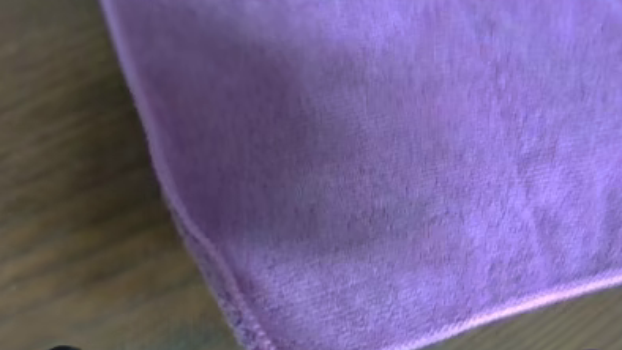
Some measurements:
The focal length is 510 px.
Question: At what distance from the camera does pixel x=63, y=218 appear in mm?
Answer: Around 188mm

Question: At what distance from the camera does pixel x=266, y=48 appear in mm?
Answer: Around 209mm

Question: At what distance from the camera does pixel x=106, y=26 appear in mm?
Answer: Around 204mm

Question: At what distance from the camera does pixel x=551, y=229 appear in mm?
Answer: Around 205mm

